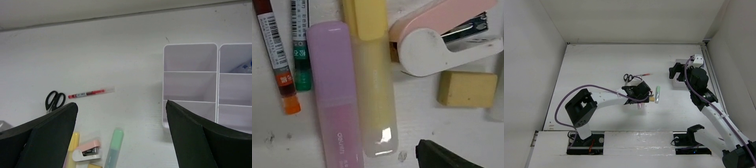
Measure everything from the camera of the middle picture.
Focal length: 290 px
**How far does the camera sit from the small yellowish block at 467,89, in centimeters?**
17.7 cm

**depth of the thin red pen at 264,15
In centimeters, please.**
15.1 cm

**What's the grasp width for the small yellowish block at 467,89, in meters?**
0.022 m

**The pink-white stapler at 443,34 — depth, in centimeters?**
15.7 cm

